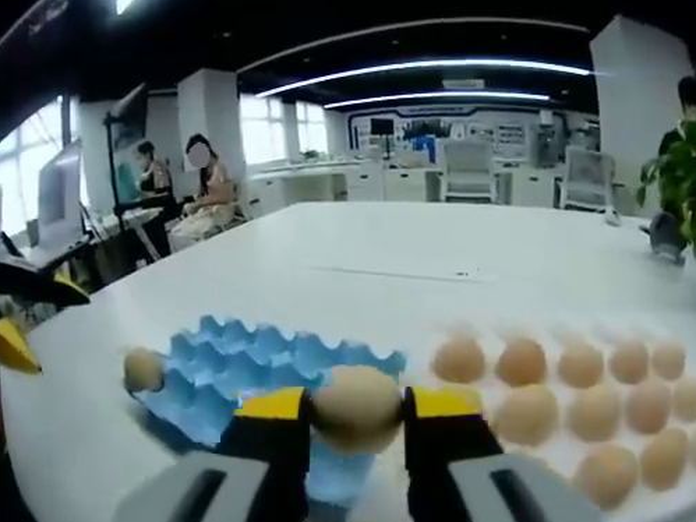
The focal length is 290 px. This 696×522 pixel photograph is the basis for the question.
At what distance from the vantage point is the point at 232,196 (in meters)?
2.16

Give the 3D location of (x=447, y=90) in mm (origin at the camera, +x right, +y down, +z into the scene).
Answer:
(2043, -3558, 5101)

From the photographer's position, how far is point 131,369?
195mm

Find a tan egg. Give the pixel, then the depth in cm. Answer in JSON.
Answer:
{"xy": [357, 409], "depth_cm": 10.1}

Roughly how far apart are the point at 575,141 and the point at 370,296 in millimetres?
6628

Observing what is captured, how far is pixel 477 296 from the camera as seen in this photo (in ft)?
1.18

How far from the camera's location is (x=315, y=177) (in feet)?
11.21

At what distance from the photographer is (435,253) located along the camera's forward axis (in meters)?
0.53

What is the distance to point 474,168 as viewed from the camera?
217.9cm

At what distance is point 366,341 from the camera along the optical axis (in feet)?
0.99

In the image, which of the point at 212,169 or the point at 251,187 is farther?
the point at 251,187

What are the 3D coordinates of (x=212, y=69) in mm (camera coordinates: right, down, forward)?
(-2047, -2823, 3326)

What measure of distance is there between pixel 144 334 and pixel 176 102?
17.097 ft

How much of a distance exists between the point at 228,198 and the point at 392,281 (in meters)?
2.04

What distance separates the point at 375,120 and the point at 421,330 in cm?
555.4

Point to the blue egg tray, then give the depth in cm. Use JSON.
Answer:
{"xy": [257, 360], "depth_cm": 23.8}

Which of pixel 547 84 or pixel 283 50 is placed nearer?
pixel 283 50

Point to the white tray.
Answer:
(689,507)

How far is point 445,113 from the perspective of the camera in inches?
216.57

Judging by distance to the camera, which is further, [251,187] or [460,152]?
[251,187]
